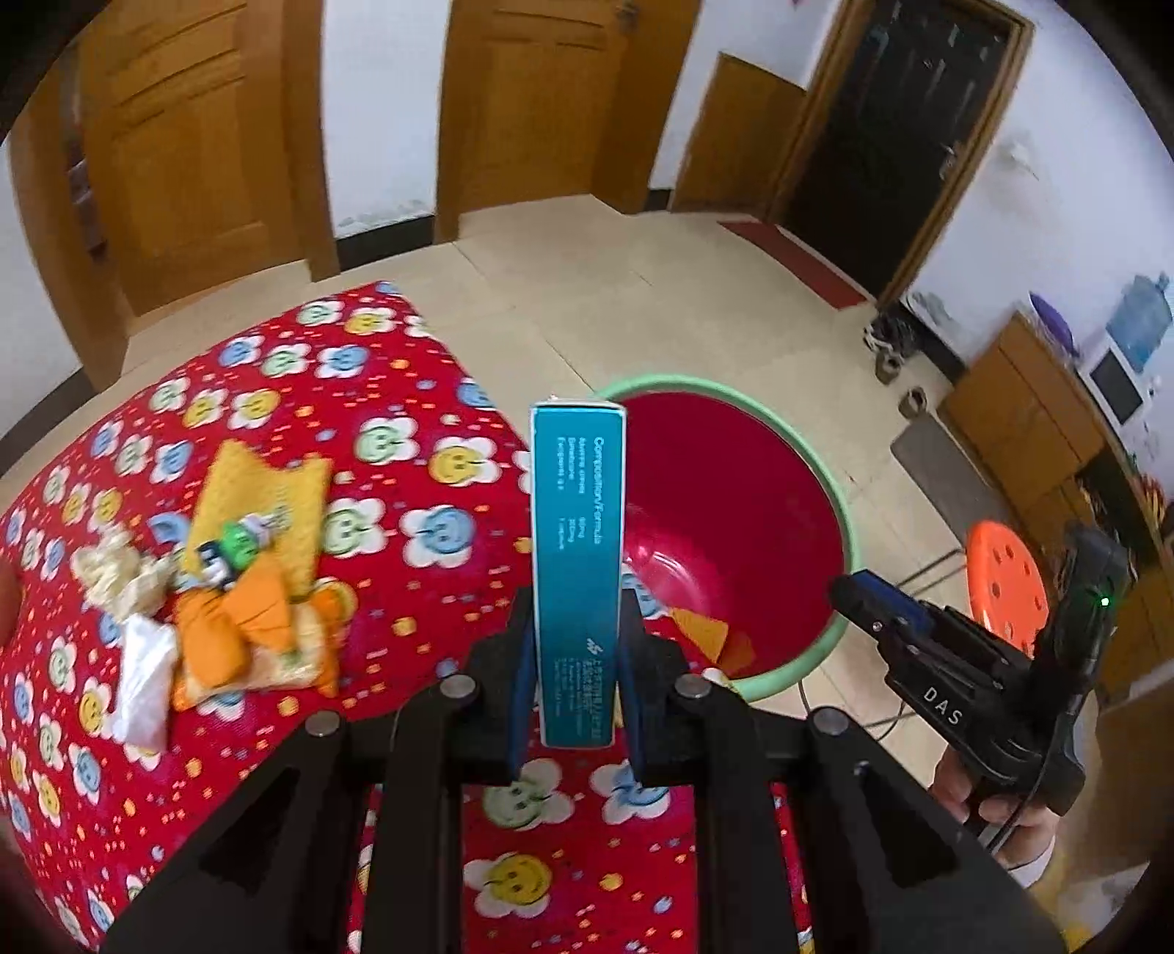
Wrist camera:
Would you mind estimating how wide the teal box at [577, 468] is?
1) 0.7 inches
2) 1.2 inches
1
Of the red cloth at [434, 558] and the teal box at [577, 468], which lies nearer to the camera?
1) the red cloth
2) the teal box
2
